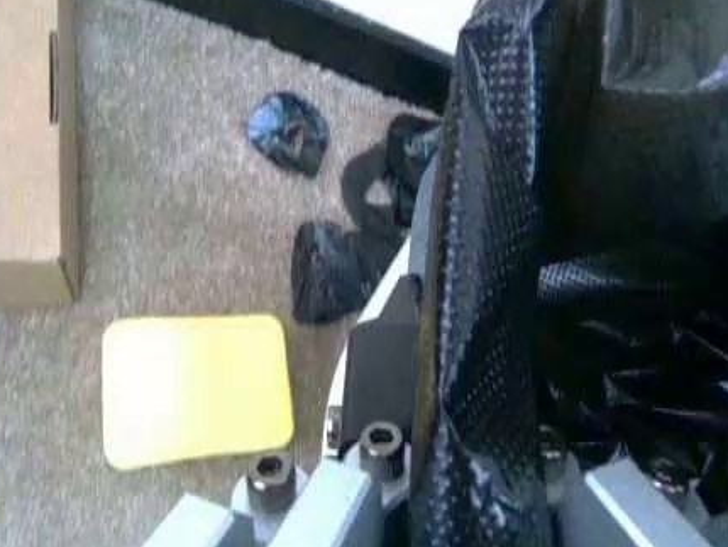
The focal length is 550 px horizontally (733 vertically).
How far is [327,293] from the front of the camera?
41.3 cm

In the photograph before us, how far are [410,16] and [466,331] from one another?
1.318ft

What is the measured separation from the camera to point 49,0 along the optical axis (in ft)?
1.176

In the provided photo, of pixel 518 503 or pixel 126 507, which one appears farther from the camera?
pixel 126 507

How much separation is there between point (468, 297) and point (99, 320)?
33.2cm

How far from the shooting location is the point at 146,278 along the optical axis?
0.378 m

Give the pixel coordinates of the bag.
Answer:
(520,322)

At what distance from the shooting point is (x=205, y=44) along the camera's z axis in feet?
1.474

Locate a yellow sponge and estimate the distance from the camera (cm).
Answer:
(198, 388), 34.6 cm

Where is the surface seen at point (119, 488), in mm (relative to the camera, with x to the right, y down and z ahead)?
(-150, 99, 335)

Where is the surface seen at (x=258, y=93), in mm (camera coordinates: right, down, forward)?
(-85, -108, 451)

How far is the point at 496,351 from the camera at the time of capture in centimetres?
8.8

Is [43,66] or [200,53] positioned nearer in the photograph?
[43,66]

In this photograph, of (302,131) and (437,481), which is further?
(302,131)

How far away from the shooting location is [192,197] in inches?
15.98

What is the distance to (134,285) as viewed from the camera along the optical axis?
375 mm

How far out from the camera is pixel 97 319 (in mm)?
361

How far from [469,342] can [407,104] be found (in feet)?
1.406

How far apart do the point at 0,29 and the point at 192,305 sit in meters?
0.168
